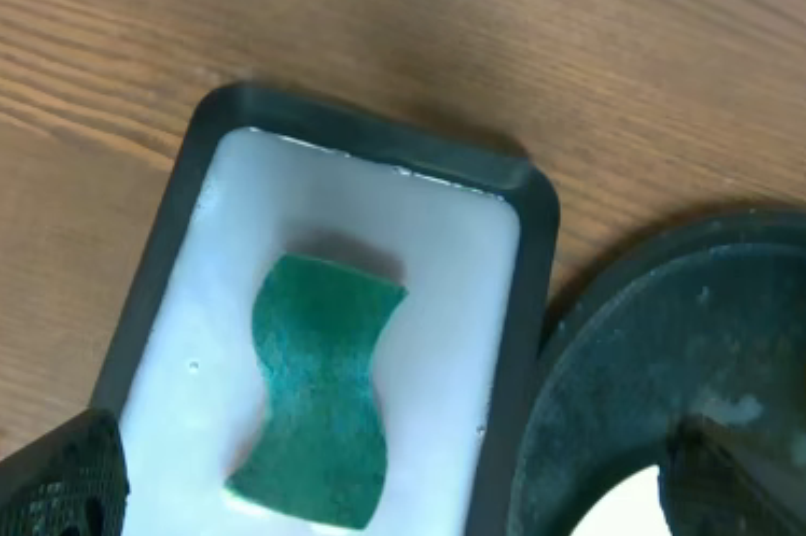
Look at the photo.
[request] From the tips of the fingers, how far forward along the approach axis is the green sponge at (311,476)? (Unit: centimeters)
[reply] 15.0 centimeters
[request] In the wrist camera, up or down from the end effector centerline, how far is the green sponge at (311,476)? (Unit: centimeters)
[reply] 17.0 centimeters down
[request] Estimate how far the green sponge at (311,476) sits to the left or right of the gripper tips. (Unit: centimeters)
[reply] 3.6 centimeters left
